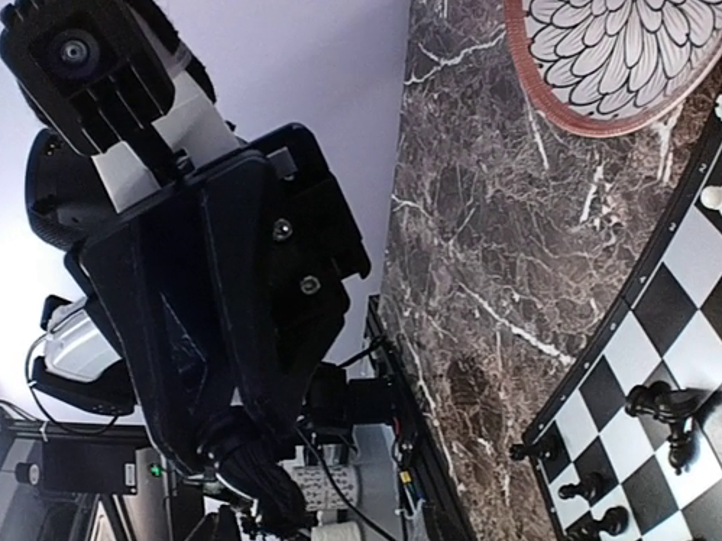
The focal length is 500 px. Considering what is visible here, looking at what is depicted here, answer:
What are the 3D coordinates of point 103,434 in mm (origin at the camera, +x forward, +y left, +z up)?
(889, 528, -339)

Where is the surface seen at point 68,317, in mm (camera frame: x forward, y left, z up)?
(367, 246, -39)

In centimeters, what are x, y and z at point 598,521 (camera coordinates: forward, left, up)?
(22.8, -13.3, -13.5)

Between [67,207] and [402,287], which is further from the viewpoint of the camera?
[402,287]

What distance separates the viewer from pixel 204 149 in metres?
0.167

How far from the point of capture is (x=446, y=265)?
509 mm

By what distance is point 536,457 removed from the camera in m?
0.299

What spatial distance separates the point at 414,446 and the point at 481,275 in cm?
25.3

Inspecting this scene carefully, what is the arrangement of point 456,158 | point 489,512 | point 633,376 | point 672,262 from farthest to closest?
point 456,158
point 489,512
point 633,376
point 672,262

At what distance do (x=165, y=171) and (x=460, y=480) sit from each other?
0.411 metres

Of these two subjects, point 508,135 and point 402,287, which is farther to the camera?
point 402,287

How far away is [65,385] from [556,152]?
446mm

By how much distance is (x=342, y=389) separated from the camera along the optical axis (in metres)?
0.609

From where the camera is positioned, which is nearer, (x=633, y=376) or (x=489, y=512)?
(x=633, y=376)

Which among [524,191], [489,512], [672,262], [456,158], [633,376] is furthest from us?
[456,158]

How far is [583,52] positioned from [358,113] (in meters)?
0.461

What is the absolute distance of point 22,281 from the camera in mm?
689

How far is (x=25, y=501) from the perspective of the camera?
10.946 ft

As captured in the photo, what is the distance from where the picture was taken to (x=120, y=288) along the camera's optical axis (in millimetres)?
123

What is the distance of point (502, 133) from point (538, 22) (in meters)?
0.117

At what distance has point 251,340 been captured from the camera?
104 millimetres

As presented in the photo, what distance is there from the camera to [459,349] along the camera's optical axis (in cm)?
47.2

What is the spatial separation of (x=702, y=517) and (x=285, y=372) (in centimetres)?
19.1
